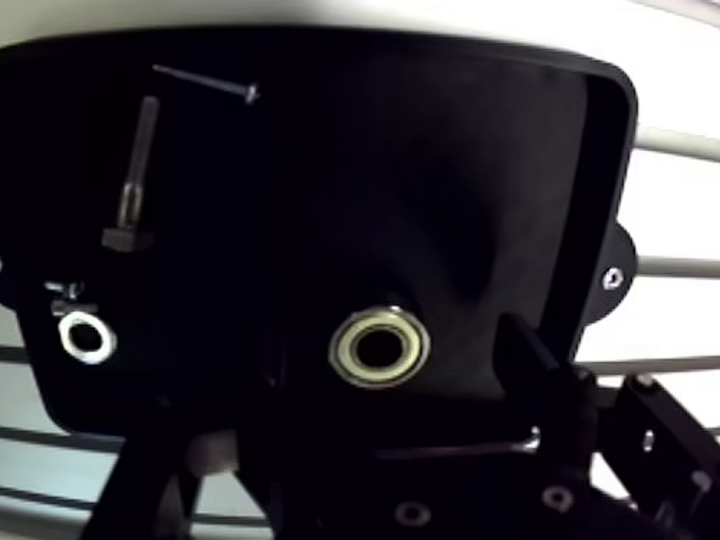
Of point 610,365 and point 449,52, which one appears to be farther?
point 610,365

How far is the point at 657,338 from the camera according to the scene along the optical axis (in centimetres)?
21.5

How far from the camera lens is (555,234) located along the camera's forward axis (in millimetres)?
181

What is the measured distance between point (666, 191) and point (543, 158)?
2.28 inches

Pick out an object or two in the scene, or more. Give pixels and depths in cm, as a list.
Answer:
- bearing [380,351]: 19.0 cm
- thin screw [209,82]: 14.4 cm
- small washer [88,338]: 18.5 cm
- black tray [408,173]: 16.7 cm
- dark bolt [135,173]: 14.9 cm

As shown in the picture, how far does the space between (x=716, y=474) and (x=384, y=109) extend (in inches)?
5.12

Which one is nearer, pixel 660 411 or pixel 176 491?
pixel 176 491

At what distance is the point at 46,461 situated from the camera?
226 mm

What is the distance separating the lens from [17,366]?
0.650 ft

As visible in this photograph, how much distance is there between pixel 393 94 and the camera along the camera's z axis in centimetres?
15.5

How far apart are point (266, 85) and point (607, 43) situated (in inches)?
4.32

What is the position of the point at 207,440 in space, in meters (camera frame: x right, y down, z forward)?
(-0.034, 0.039, 0.118)

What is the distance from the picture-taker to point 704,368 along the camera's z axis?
0.231 metres

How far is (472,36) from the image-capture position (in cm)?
15.2

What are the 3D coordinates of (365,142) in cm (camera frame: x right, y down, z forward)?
(0.2, -3.8, 16.1)

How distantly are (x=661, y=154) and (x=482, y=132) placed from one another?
0.242ft

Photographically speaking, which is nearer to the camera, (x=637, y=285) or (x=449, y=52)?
(x=449, y=52)

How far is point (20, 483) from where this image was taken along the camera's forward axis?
233mm
